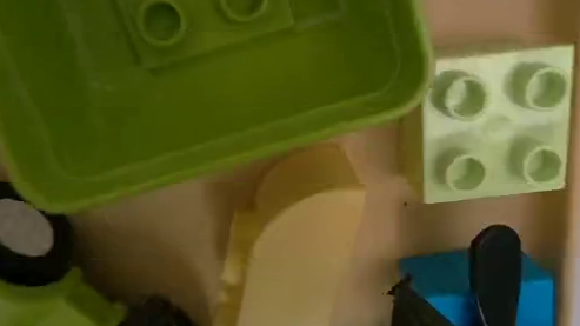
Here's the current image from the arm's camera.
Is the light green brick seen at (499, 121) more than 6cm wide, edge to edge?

No.

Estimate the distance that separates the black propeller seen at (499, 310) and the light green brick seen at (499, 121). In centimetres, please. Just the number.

4.3

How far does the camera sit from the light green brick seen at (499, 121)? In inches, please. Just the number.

3.8

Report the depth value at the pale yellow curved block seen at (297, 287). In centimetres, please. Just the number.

9.2

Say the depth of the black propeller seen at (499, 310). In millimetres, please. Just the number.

102

